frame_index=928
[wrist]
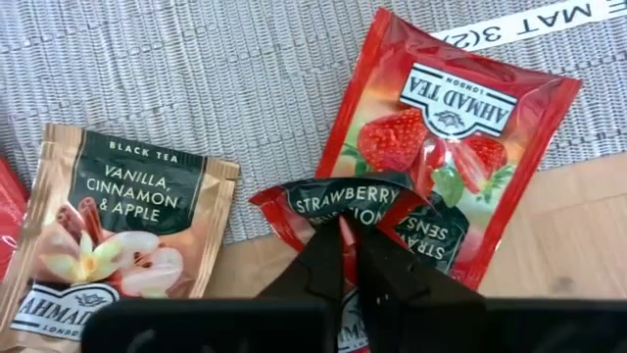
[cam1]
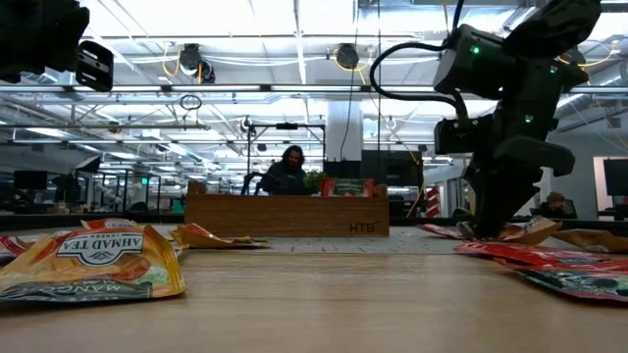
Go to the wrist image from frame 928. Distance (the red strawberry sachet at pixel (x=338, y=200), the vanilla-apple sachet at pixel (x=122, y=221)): 70 mm
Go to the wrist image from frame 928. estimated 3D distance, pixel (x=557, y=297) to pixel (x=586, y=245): 19 mm
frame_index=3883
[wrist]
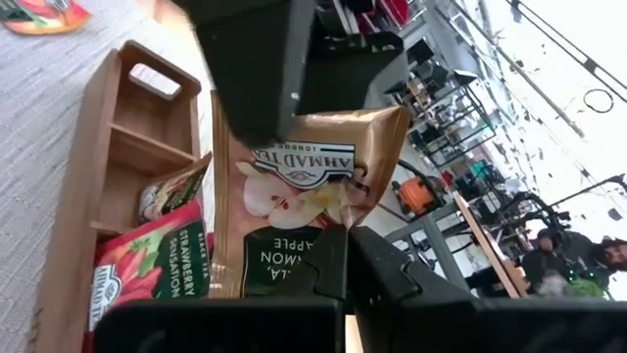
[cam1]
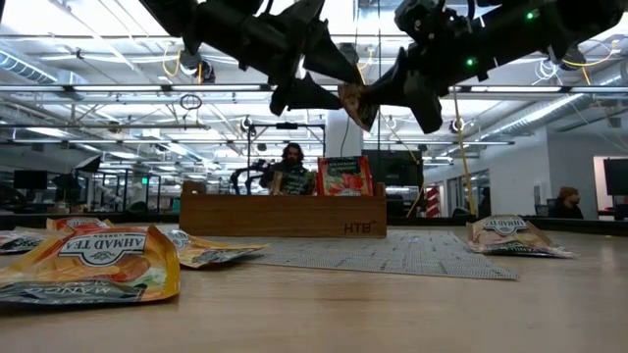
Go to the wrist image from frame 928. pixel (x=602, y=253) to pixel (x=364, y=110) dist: 91 mm
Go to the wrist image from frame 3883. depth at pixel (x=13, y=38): 242 mm
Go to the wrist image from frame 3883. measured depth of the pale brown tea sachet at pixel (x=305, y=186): 105 mm
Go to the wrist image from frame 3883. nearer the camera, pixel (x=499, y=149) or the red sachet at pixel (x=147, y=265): the red sachet at pixel (x=147, y=265)
